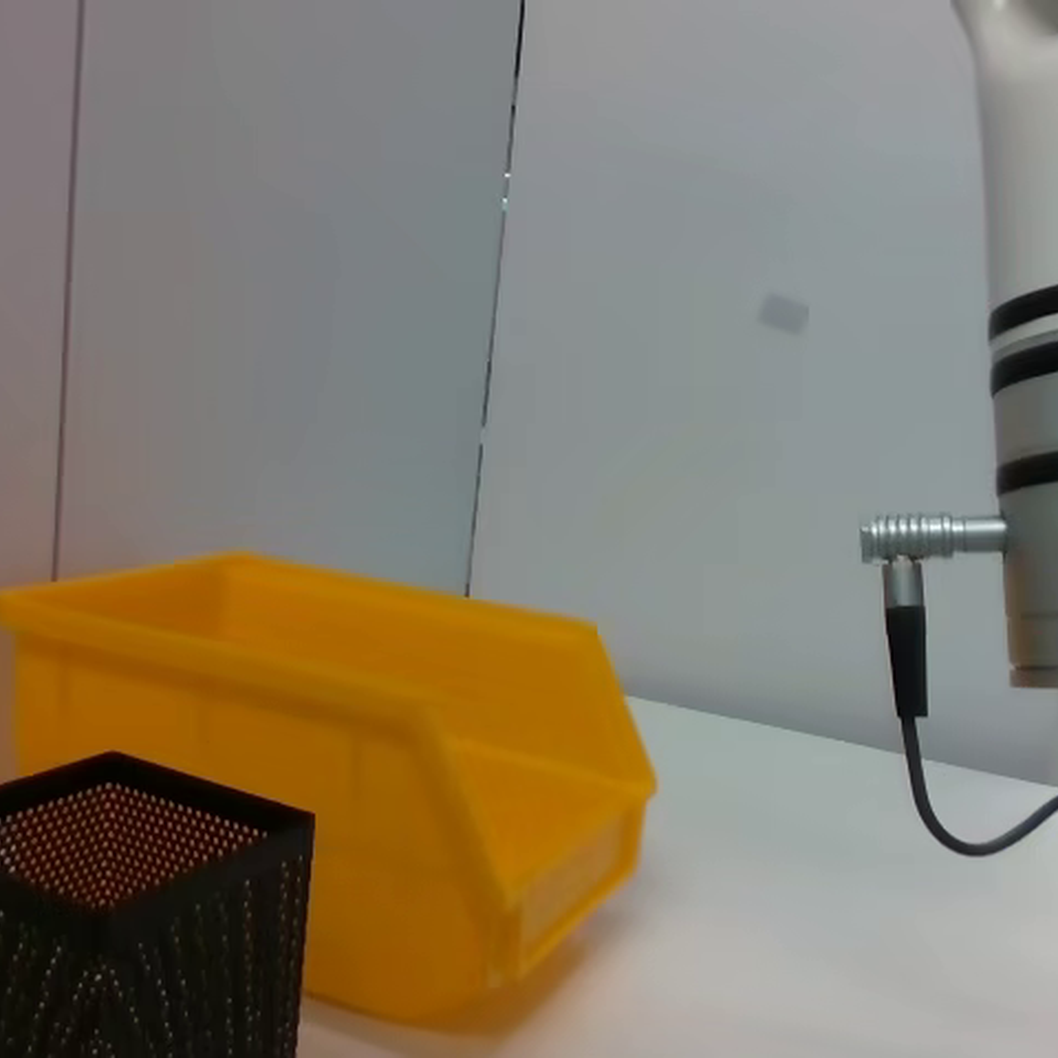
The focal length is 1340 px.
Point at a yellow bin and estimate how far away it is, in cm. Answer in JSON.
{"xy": [378, 750], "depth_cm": 43.6}
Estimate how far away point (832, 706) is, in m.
0.890
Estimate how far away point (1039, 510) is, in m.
0.310
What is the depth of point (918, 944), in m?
0.571
